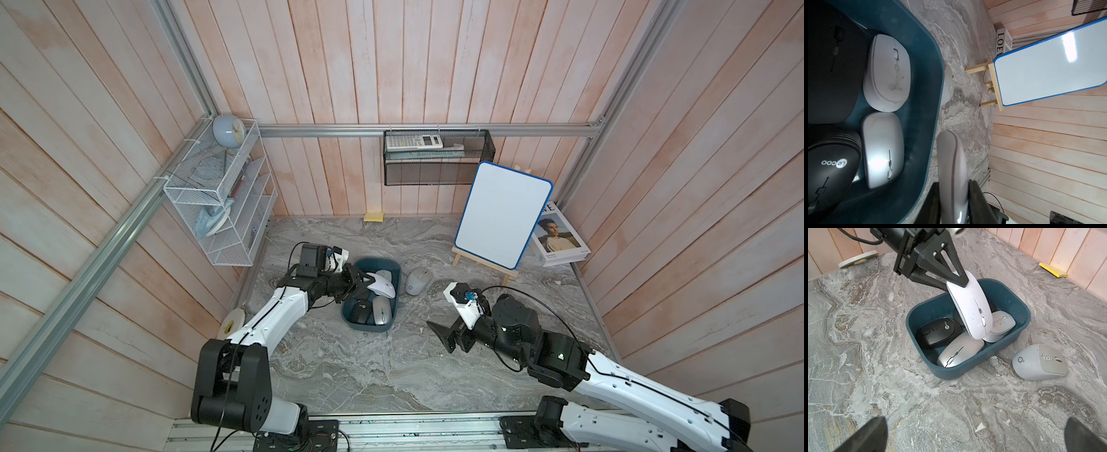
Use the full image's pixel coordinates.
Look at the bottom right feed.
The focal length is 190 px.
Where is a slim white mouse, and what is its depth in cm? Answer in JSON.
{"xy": [973, 310], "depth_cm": 30.3}
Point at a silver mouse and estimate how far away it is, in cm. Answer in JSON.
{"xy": [959, 351], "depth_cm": 38.5}
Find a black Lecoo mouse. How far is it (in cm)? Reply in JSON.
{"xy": [936, 331], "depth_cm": 41.0}
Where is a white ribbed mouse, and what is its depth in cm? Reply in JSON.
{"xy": [1002, 324], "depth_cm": 43.0}
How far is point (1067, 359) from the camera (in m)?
0.424
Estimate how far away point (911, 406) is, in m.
0.339
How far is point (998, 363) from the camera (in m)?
0.406
